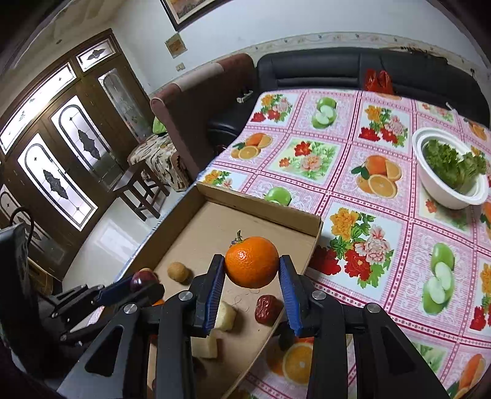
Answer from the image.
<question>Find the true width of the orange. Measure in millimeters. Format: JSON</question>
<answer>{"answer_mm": 35}</answer>
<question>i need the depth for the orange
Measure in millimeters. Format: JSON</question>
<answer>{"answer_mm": 111}</answer>
